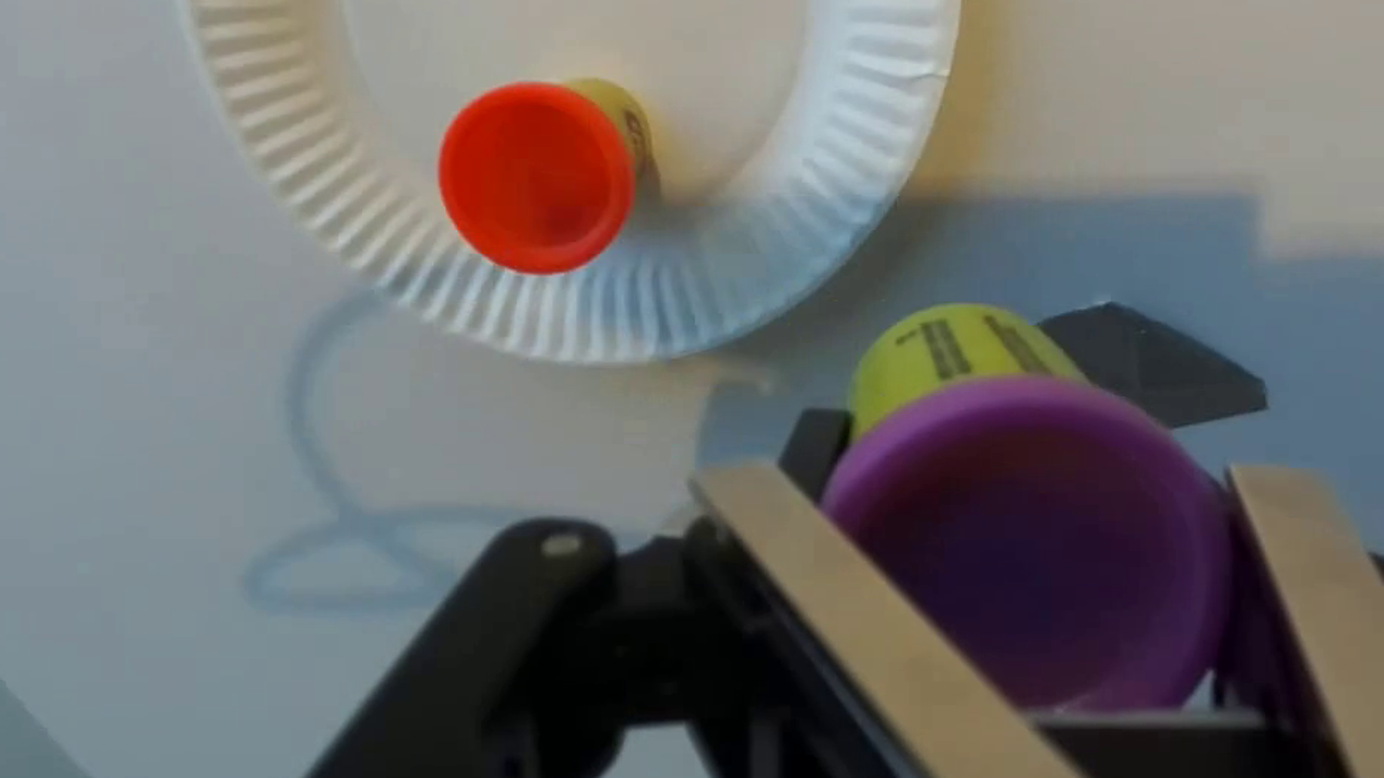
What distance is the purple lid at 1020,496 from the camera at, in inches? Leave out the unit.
5.0
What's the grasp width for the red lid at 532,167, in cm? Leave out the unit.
5.1
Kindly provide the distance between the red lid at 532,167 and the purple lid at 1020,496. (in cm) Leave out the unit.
19.2
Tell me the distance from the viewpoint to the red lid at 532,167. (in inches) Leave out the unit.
11.2
